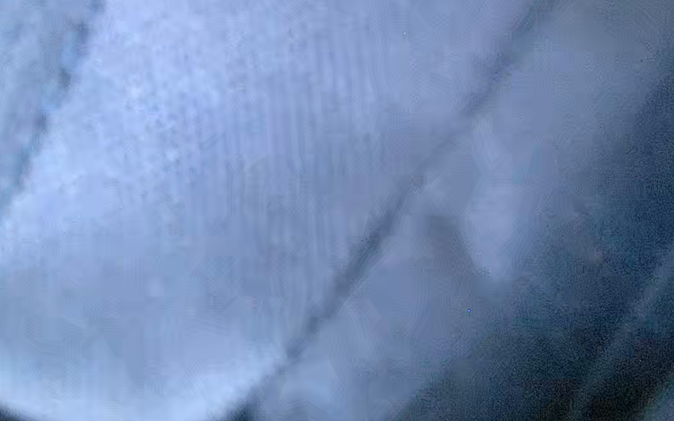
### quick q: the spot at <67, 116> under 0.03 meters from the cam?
no

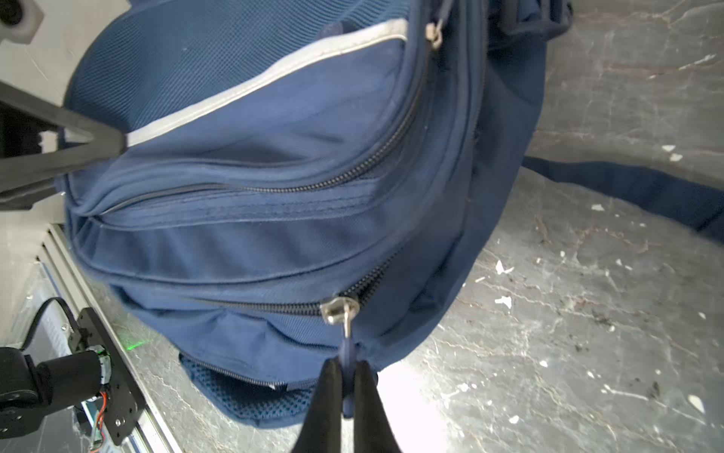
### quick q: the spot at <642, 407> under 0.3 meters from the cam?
yes

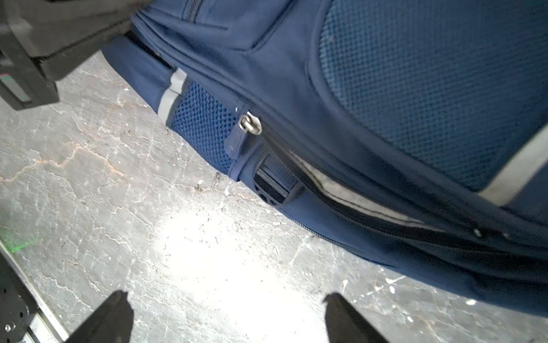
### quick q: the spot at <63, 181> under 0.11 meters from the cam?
no

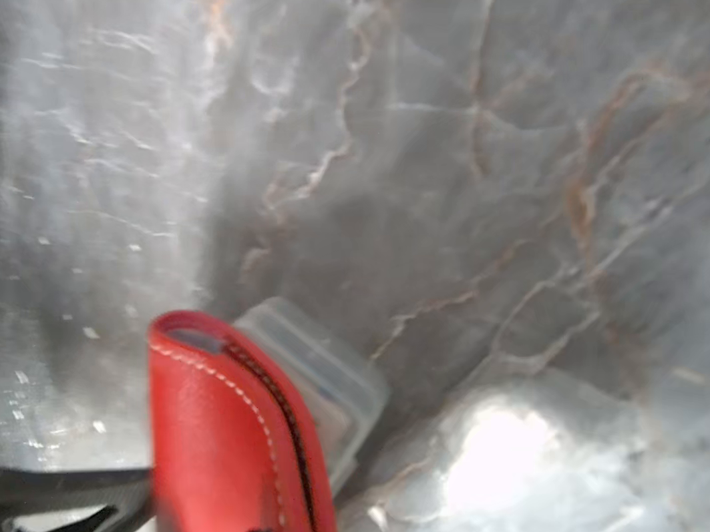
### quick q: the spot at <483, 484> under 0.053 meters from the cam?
no

